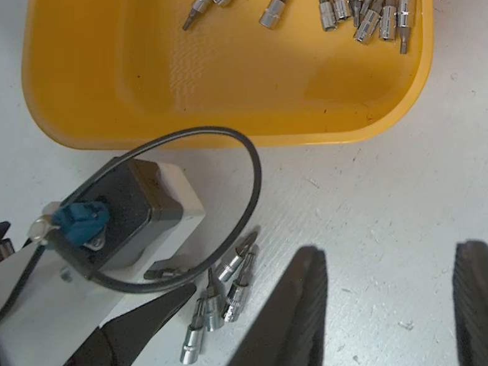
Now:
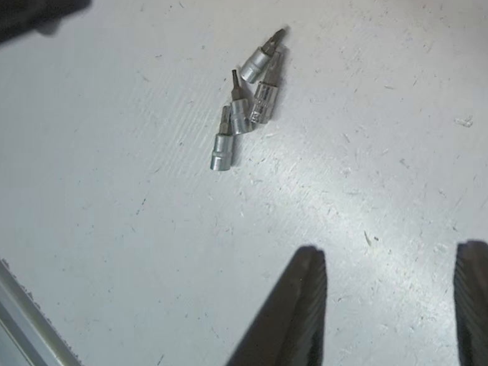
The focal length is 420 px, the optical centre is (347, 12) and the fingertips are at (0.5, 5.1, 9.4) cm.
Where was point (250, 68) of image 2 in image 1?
[224, 269]
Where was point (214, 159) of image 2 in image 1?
[184, 352]
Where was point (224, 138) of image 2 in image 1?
[196, 332]
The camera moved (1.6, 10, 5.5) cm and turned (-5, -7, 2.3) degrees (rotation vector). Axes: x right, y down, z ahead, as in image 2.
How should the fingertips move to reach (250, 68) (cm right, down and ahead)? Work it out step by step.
In image 1: (224, 269)
Lens distortion: small, but non-square pixels can throw off triangulation
Depth by eye ~ 22.4 cm
Right of the camera ~ -5.2 cm
Down from the camera ~ 2.8 cm
From the fingertips = (right, down, depth) - fingertips = (-5.2, 2.8, 22.4) - (0.5, 5.1, 9.4) = (-5.7, -2.3, 13.0) cm
Between the fingers? no
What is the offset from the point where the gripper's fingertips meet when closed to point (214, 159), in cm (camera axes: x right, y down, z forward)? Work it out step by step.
In image 1: (184, 352)
Lens distortion: small, but non-square pixels can throw off triangulation
Depth by eye ~ 22.4 cm
Right of the camera ~ -7.1 cm
Down from the camera ~ 7.3 cm
From the fingertips = (right, down, depth) - fingertips = (-7.1, 7.3, 22.4) - (0.5, 5.1, 9.4) = (-7.6, 2.2, 13.0) cm
Between the fingers? no
